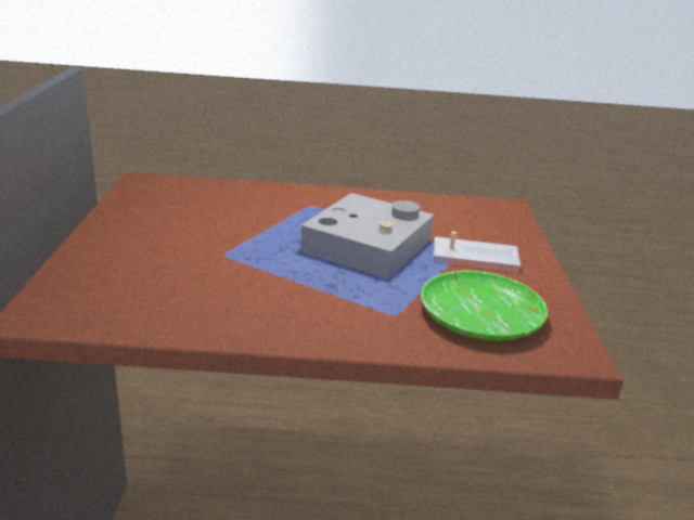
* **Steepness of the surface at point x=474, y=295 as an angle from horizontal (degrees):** 0
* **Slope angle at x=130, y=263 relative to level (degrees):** 0
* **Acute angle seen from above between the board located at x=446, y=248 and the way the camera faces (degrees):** 84
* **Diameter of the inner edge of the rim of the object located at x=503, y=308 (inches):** 6.2
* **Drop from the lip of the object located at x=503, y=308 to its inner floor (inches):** 0.6
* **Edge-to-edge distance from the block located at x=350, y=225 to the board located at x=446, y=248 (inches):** 0.4
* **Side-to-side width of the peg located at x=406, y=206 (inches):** 1.7
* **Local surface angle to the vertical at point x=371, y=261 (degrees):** 0
